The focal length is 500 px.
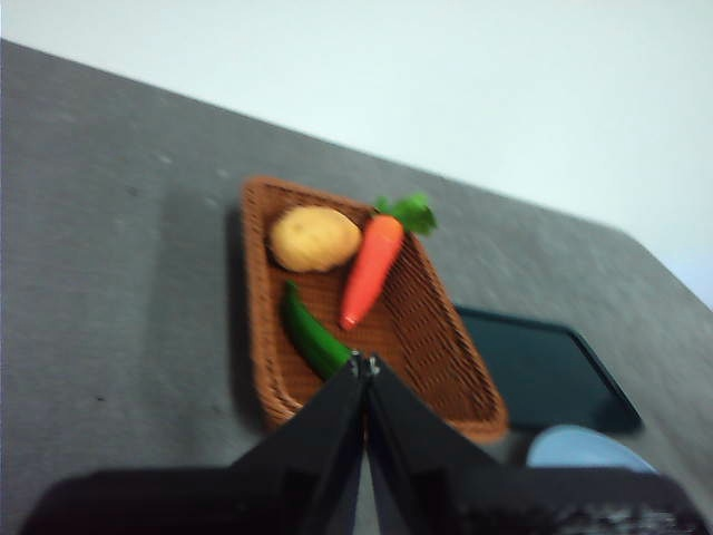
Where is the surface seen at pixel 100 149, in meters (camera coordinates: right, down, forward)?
(-0.271, -0.122, 0.523)

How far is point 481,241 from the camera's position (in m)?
0.768

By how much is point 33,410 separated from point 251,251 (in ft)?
0.587

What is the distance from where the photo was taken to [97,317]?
365mm

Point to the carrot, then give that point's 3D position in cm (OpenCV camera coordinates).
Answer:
[370, 269], at (0.5, 0.1, 48.0)

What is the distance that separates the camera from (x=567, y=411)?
51.8cm

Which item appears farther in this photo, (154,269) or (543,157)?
(543,157)

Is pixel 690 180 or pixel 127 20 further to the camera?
pixel 690 180

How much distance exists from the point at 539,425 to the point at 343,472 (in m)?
0.431

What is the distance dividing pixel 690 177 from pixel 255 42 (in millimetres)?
971

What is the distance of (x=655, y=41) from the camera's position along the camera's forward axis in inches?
33.61

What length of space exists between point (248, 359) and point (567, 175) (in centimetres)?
82.6

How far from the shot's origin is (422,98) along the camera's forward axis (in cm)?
81.1

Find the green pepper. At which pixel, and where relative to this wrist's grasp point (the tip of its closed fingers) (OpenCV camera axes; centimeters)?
(313, 332), offset (-4.1, 2.5, 27.0)

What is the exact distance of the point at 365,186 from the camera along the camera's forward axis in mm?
740

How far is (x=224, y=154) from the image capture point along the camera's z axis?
63.2 cm

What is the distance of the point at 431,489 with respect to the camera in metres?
0.062

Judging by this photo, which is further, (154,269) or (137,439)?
(154,269)

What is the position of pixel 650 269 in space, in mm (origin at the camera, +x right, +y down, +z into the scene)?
(577, 2, 1030)
